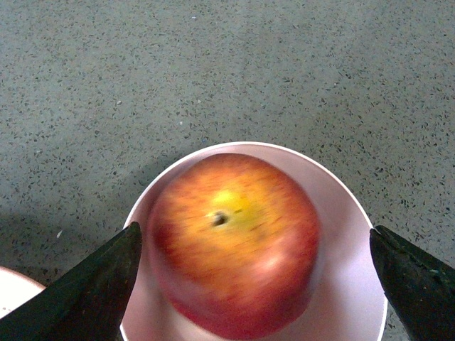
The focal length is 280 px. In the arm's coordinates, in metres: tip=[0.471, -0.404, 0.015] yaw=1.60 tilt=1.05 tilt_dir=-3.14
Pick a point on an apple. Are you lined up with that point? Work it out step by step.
Apple: pixel (232, 232)
Going straight down, the gripper lands at: (251, 234)
Gap right in the image ≈ -0.007 m
Gap up in the image ≈ -0.002 m
Image right, in the arm's axes = (cos(yaw), sin(yaw)) = (cos(1.60), sin(1.60)) = (-0.029, 1.000)
Image up, in the arm's axes = (-sin(yaw), cos(yaw)) = (-1.000, -0.029)
Move = gap right * image right + gap up * image up = -0.007 * (-0.029, 1.000) + (-0.002) * (-1.000, -0.029) = (0.002, -0.007) m
Target = tip + move = (0.471, -0.404) + (0.002, -0.007) = (0.473, -0.411) m
Length of the move = sqrt(0.002^2 + (-0.007)^2) = 0.007 m
Lined up (within 0.02 m)? 0.007 < 0.02, so yes
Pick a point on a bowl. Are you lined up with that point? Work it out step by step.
Bowl: pixel (342, 305)
Going straight down, the gripper lands at: (251, 234)
Gap right in the image ≈ 0.041 m
Gap up in the image ≈ -0.021 m
Image right, in the arm's axes = (cos(yaw), sin(yaw)) = (cos(1.60), sin(1.60)) = (-0.029, 1.000)
Image up, in the arm's axes = (-sin(yaw), cos(yaw)) = (-1.000, -0.029)
Move = gap right * image right + gap up * image up = 0.041 * (-0.029, 1.000) + (-0.021) * (-1.000, -0.029) = (0.020, 0.042) m
Target = tip + move = (0.471, -0.404) + (0.020, 0.042) = (0.491, -0.362) m
Length of the move = sqrt(0.020^2 + 0.042^2) = 0.047 m
Lined up (within 0.02 m)? 0.047 >= 0.02, so no
